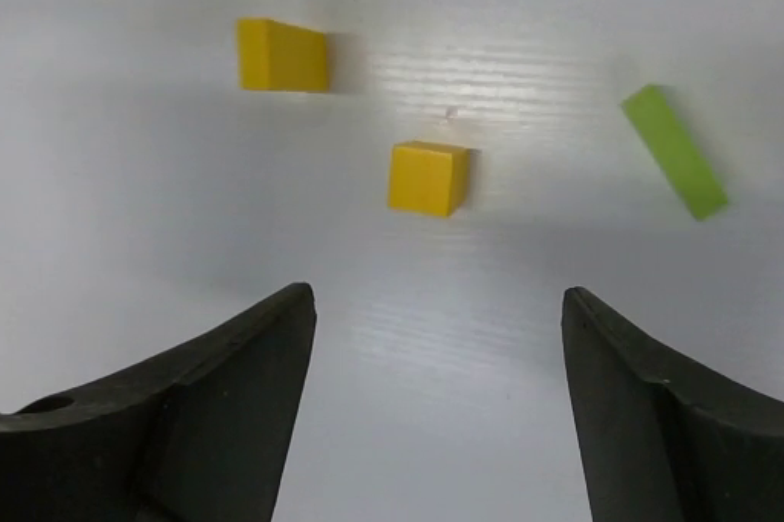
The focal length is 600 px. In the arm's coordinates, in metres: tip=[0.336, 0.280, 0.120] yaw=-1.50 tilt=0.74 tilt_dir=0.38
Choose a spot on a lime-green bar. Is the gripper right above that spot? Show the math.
Lime-green bar: pixel (688, 173)
Spot straight below the gripper: (513, 228)
Gap right in the image: about 0.064 m
Gap up in the image: about 0.026 m
Image right, in the arm's axes = (cos(yaw), sin(yaw)) = (cos(-1.50), sin(-1.50)) = (0.071, -0.997)
Image up, in the arm's axes = (-sin(yaw), cos(yaw)) = (0.997, 0.071)
Move = gap right * image right + gap up * image up = 0.064 * (0.071, -0.997) + 0.026 * (0.997, 0.071) = (0.030, -0.062) m
New position = tip + move = (0.336, 0.280) + (0.030, -0.062) = (0.366, 0.218) m
Length of the move = sqrt(0.030^2 + (-0.062)^2) = 0.069 m
Lined up (within 0.02 m)? 0.069 >= 0.02, so no
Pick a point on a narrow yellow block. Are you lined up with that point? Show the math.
Narrow yellow block: pixel (280, 55)
Spot straight below the gripper: (513, 228)
Gap right in the image: about -0.077 m
Gap up in the image: about 0.067 m
Image right, in the arm's axes = (cos(yaw), sin(yaw)) = (cos(-1.50), sin(-1.50)) = (0.071, -0.997)
Image up, in the arm's axes = (-sin(yaw), cos(yaw)) = (0.997, 0.071)
Move = gap right * image right + gap up * image up = -0.077 * (0.071, -0.997) + 0.067 * (0.997, 0.071) = (0.061, 0.082) m
New position = tip + move = (0.336, 0.280) + (0.061, 0.082) = (0.397, 0.362) m
Length of the move = sqrt(0.061^2 + 0.082^2) = 0.102 m
Lined up (within 0.02 m)? 0.102 >= 0.02, so no
